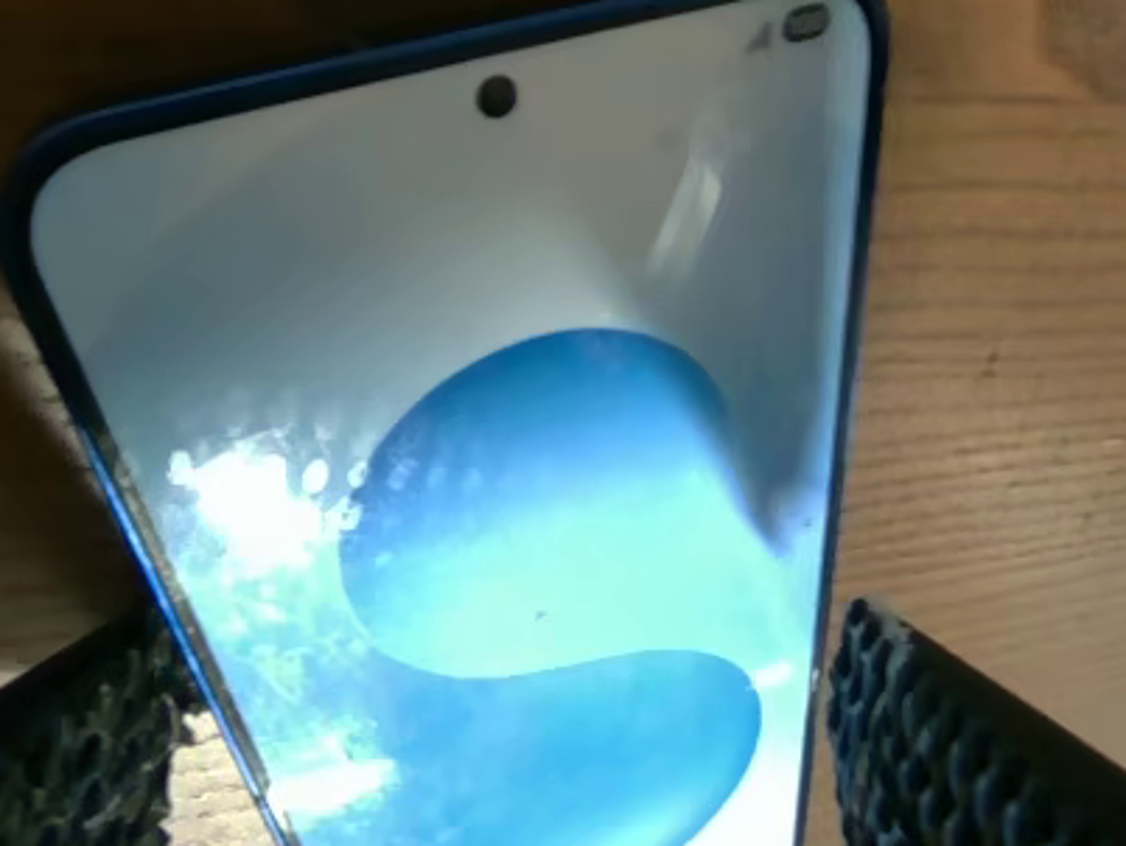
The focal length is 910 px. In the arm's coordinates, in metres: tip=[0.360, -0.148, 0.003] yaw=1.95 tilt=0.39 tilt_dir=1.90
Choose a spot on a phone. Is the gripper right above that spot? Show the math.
Phone: pixel (438, 278)
Where the gripper would land: (492, 638)
Error right in the image: about -0.005 m
Error up in the image: about 0.043 m
Image right, in the arm's axes = (cos(yaw), sin(yaw)) = (cos(1.95), sin(1.95)) = (-0.370, 0.929)
Image up, in the arm's axes = (-sin(yaw), cos(yaw)) = (-0.929, -0.370)
Move = error right * image right + error up * image up = -0.005 * (-0.370, 0.929) + 0.043 * (-0.929, -0.370) = (-0.038, -0.021) m
Target = tip + move = (0.360, -0.148) + (-0.038, -0.021) = (0.322, -0.169) m
Length of the move = sqrt((-0.038)^2 + (-0.021)^2) = 0.043 m
Lined up (within 0.02 m)? 0.043 >= 0.02, so no
